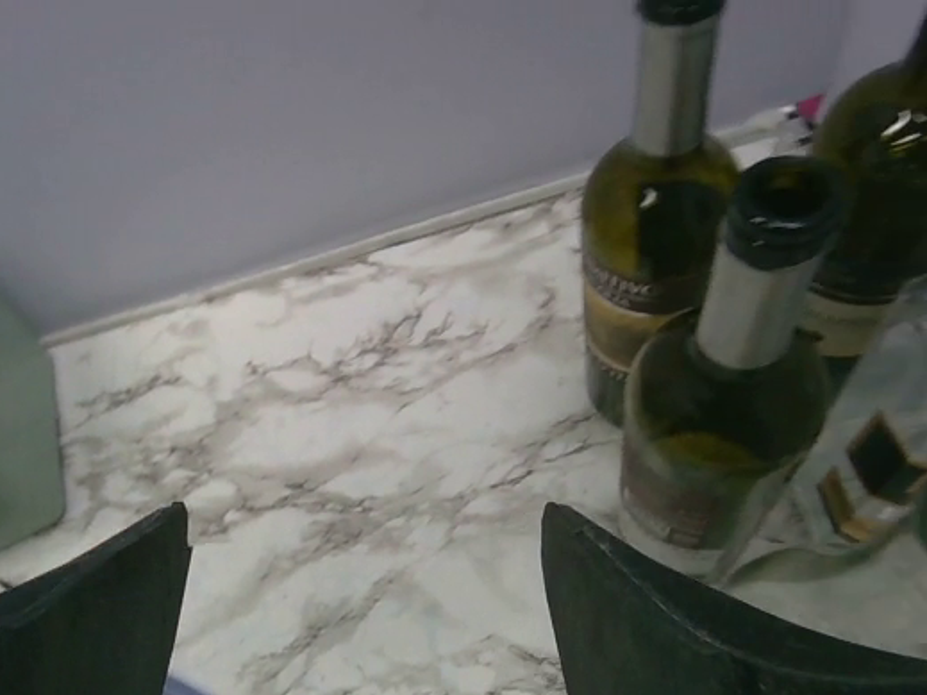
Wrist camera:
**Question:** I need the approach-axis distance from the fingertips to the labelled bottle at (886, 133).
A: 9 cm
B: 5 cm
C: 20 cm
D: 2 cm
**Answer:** C

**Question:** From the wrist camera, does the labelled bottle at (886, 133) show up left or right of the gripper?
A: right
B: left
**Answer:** A

